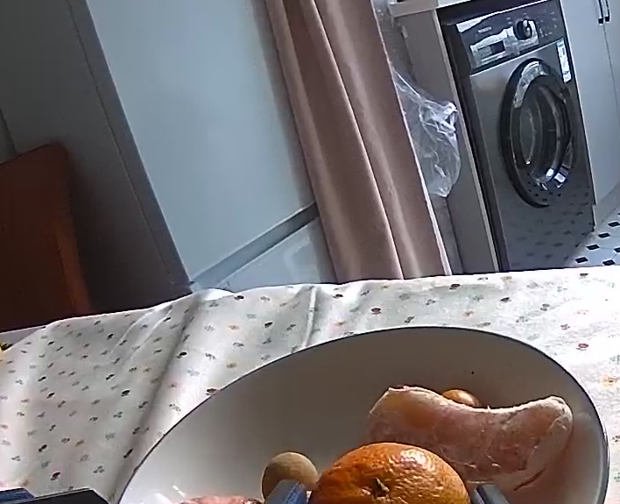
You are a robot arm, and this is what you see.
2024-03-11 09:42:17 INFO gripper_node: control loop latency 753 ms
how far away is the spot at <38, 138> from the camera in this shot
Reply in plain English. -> 1245 mm or so.
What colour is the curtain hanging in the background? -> The curtain is a dusty pink.
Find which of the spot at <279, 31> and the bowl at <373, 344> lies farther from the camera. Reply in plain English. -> The spot at <279, 31> lies farther out.
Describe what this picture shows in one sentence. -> A pale dish holding an orange citrus fruit, a peeled segment piece and some small round items sits on a table with a speckled cloth, with a fridge, a curtain and a front-loading washing machine behind it.
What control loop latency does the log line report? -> 753 ms
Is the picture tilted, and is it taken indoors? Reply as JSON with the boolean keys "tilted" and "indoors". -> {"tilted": true, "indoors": true}
